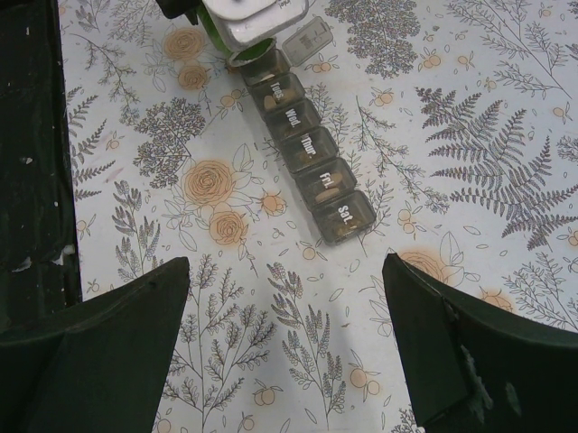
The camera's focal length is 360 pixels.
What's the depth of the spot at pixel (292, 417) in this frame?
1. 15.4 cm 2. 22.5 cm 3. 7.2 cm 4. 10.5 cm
2.
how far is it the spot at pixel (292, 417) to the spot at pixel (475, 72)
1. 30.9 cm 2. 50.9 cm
1.
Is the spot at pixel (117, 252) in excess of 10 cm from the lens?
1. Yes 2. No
1.
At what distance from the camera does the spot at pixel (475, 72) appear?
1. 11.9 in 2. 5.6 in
1.
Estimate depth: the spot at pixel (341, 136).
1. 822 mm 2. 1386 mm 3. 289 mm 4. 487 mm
3.
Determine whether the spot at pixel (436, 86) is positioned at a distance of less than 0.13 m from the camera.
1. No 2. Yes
1.
